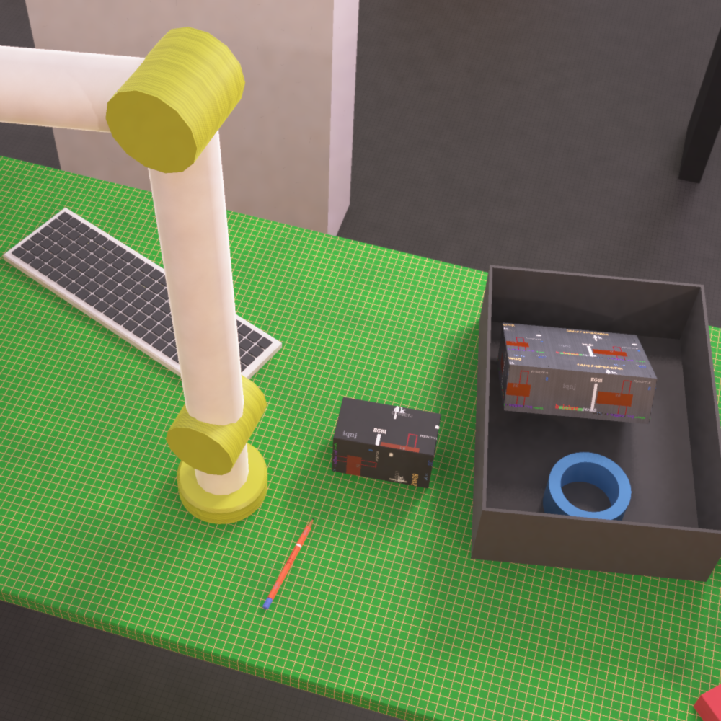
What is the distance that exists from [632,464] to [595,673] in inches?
12.24

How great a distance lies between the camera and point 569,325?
1753 mm

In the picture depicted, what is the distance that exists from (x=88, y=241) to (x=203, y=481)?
0.498m

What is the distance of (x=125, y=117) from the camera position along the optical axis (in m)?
1.036

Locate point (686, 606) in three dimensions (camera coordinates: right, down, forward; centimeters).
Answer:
(40.8, 30.8, 149.2)

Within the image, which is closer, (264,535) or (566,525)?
(566,525)

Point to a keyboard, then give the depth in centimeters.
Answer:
[118,289], 175.3 centimeters

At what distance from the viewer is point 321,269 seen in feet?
5.960

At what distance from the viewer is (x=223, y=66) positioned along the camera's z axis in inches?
41.51

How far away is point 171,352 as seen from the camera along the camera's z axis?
66.31 inches

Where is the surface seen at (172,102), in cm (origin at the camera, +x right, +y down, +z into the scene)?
(-15.9, -21.8, 100.7)

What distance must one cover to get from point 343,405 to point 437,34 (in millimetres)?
2320

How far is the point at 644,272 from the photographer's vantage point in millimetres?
3047

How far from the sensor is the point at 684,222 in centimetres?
316.5

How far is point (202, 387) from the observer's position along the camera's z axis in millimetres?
1345

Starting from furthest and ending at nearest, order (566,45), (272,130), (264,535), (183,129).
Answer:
(566,45) → (272,130) → (264,535) → (183,129)

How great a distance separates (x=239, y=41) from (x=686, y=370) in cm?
134.0

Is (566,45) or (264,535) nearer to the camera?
(264,535)
